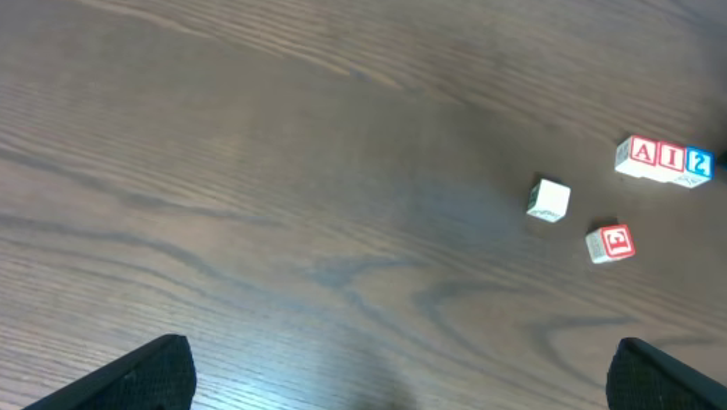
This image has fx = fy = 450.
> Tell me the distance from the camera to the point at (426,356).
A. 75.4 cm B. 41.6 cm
B. 41.6 cm
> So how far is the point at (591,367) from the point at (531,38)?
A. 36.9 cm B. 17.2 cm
A. 36.9 cm
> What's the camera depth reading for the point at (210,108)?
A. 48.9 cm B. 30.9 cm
A. 48.9 cm
